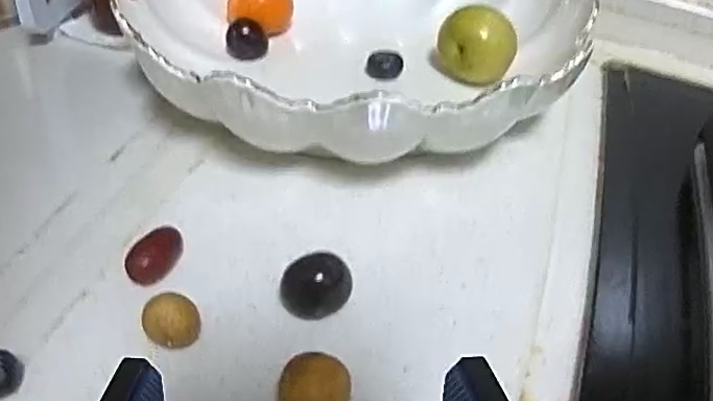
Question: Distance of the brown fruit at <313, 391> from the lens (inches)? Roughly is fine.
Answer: Roughly 8 inches

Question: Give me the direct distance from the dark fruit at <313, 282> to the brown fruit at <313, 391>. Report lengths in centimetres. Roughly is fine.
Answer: Roughly 5 centimetres

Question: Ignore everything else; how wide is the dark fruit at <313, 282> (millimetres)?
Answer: Roughly 30 millimetres

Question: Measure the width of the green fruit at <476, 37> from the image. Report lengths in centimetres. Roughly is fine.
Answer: Roughly 5 centimetres

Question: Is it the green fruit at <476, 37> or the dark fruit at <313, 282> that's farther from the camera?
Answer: The green fruit

